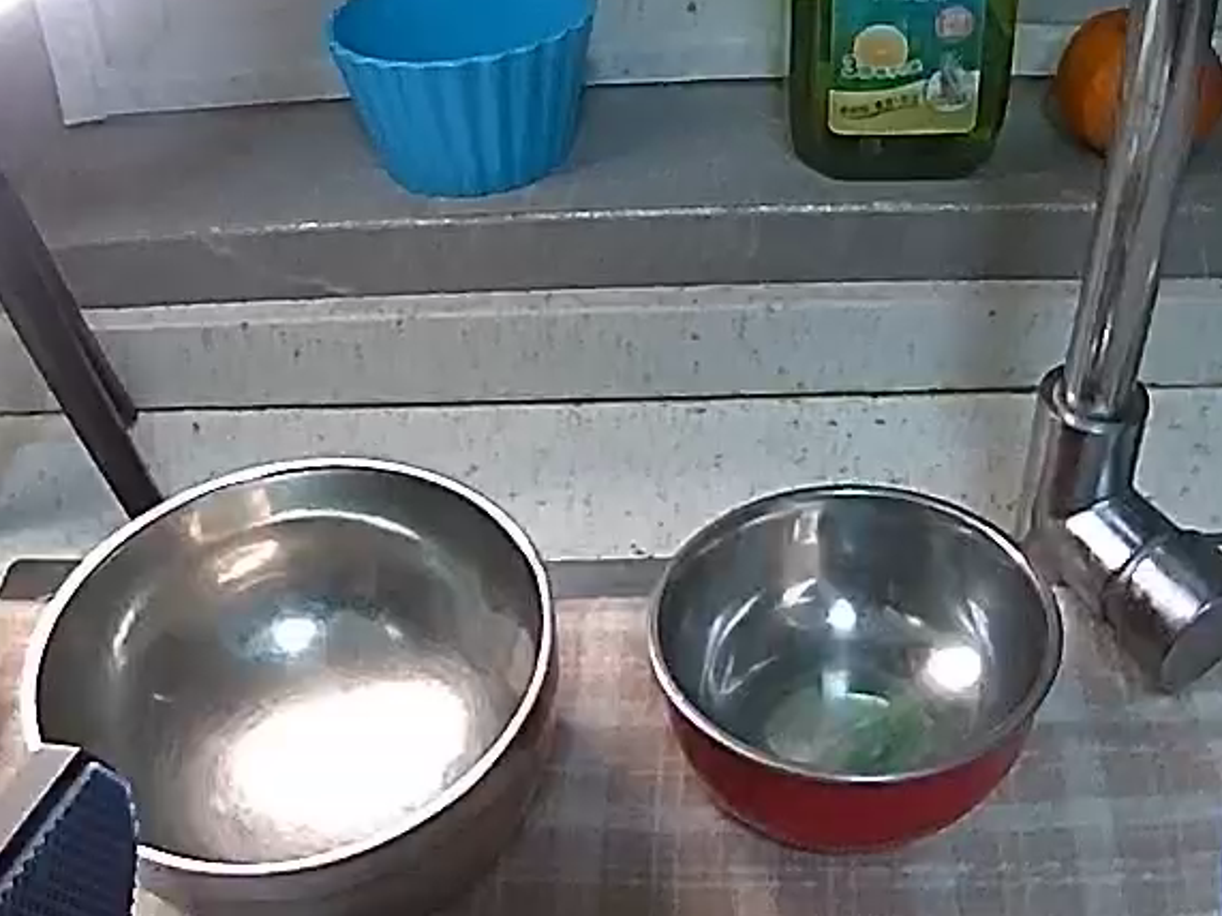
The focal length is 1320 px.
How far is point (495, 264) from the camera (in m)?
0.531
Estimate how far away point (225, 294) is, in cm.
53.9
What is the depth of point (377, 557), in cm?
37.6
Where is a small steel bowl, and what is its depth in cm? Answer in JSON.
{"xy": [854, 666], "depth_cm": 37.9}
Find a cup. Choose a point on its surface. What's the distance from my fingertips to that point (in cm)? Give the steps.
Where the fingertips would meet: at (683, 758), depth ≈ 12.9 cm
Cup: at (463, 78), depth ≈ 48.2 cm
Ahead = object depth - fingertip depth = 48.2 - 12.9 = 35.3 cm
Right of the fingertips ≈ -7.9 cm
Down from the fingertips ≈ -15.5 cm
Total distance = √(ahead² + right² + down²) = √(35.3² + (-7.9)² + (-15.5)²) = 39.4 cm
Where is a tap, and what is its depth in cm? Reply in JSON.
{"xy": [1175, 41], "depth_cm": 30.9}
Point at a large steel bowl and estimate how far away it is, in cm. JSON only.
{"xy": [302, 683], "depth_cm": 36.5}
